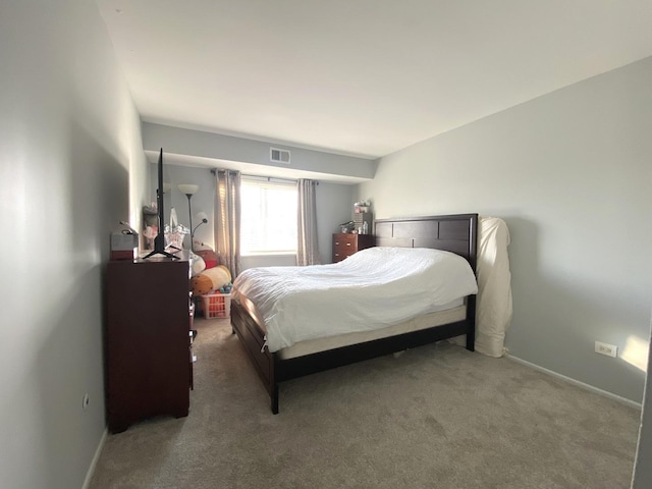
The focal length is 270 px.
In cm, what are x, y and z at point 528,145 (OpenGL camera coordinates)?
(196, 96, -259)

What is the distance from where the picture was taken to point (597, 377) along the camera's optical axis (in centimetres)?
217

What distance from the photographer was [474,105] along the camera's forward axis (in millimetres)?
2703

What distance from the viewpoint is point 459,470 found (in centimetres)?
141

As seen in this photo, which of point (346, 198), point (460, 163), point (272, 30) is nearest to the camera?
point (272, 30)

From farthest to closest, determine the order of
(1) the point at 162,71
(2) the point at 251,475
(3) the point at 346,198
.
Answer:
(3) the point at 346,198 → (1) the point at 162,71 → (2) the point at 251,475

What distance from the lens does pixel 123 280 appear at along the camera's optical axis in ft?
5.26

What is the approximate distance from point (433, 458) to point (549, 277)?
1.99m

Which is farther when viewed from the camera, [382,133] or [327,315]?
[382,133]

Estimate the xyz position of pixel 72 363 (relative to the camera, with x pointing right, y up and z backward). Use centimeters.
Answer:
(-113, -53, -119)

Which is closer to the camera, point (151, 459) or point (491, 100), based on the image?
point (151, 459)

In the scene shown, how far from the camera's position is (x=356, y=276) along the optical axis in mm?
2859

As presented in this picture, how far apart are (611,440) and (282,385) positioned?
2.17m

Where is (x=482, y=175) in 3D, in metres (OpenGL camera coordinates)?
(1.75, 0.77, -2.98)

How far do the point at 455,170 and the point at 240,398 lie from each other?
3.28 meters

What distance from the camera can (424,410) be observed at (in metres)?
1.88

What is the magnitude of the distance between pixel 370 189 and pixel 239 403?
385 cm

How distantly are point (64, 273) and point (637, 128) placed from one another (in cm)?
366

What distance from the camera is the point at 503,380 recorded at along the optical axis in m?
2.29

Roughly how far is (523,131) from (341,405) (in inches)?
118

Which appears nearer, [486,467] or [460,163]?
[486,467]

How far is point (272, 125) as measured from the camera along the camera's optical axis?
10.7ft

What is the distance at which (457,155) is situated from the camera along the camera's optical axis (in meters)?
3.24
